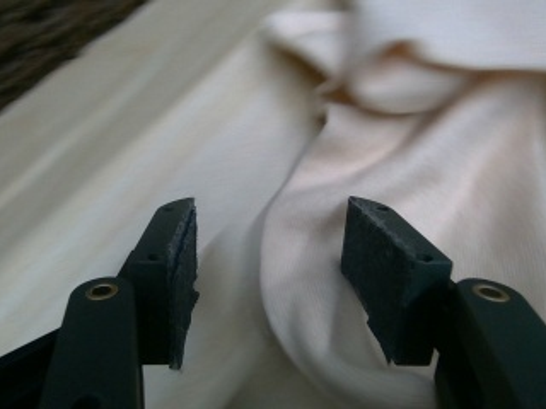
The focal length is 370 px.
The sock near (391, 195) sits 10.4cm from the camera.
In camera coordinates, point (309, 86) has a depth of 13.4cm.
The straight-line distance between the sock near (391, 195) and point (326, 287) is 3.1cm.
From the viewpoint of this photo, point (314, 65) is 13.5cm away.
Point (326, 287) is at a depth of 9.5cm.
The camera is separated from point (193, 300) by 9.2cm.
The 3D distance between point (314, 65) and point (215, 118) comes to 4.0cm.
